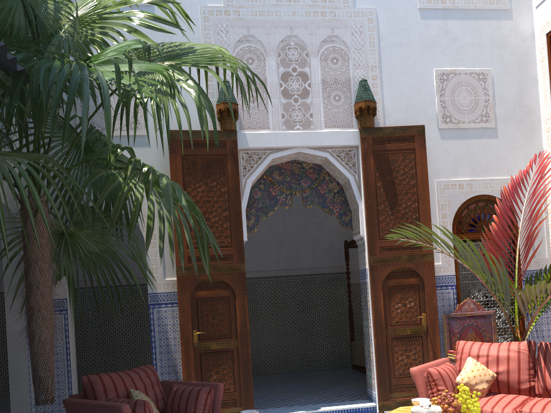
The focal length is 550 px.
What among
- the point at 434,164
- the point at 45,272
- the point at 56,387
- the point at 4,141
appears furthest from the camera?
the point at 434,164

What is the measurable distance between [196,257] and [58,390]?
155cm

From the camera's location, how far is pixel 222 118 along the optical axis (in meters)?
4.82

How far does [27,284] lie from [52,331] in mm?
318

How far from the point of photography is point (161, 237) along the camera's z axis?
3972 mm

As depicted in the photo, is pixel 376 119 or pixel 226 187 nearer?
pixel 226 187

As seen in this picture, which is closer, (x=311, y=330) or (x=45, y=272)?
(x=45, y=272)

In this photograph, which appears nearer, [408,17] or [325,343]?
[408,17]

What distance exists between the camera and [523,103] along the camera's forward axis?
5.26 meters

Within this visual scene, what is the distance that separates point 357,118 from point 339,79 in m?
0.38

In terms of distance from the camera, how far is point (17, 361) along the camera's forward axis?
4.28 m

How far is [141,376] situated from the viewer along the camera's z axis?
3514 millimetres

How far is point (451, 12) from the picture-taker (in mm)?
5332

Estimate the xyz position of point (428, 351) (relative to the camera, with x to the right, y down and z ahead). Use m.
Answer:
(1.34, 1.26, 4.63)

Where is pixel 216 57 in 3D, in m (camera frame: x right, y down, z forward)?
(-0.37, -0.92, 3.64)

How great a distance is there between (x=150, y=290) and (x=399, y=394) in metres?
2.32

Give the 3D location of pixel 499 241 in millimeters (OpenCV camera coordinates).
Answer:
(1690, 263, 4107)

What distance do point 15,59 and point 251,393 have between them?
10.0ft

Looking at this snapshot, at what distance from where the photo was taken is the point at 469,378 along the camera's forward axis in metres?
3.48

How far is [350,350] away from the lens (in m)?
7.40

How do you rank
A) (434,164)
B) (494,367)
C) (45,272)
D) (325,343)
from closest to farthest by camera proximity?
(45,272) → (494,367) → (434,164) → (325,343)

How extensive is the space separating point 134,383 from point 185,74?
6.42 ft

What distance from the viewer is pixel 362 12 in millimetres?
5221
